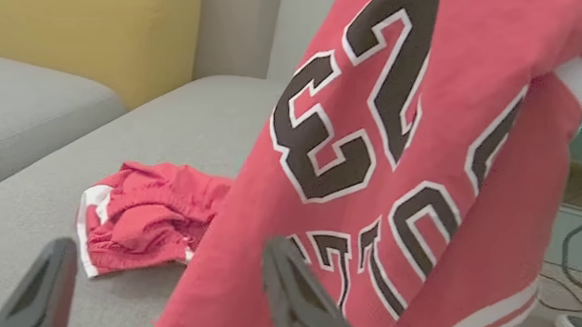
From the lens, pixel column 373, row 54 is about 20.3 centimetres away.
In the real scene, pixel column 191, row 147 and pixel column 292, row 190 are separated by 55.4 centimetres, point to point.
Pixel column 292, row 190 sits 21.4 centimetres from the camera.
By my estimate, pixel column 96, row 155 is 66.0 centimetres from the camera.
